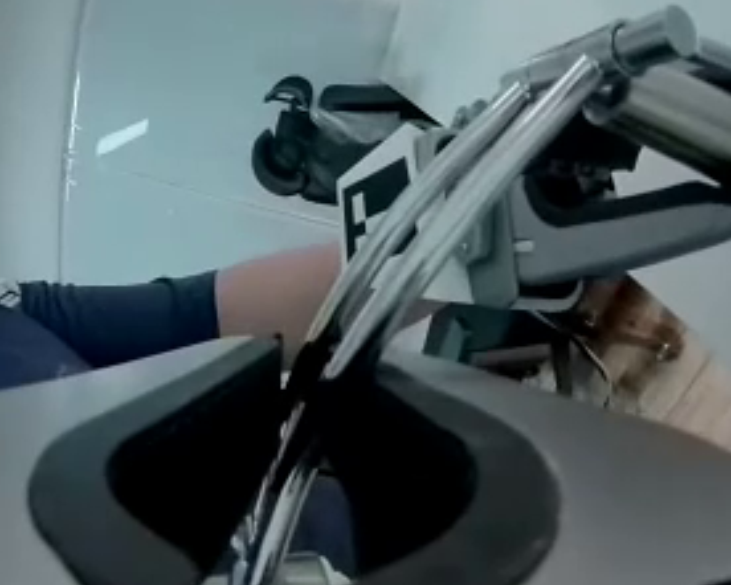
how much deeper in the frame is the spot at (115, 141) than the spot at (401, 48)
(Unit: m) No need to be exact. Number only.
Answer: 0.4
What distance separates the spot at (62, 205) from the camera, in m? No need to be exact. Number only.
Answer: 2.0
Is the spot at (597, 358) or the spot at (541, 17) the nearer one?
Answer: spot at (541, 17)
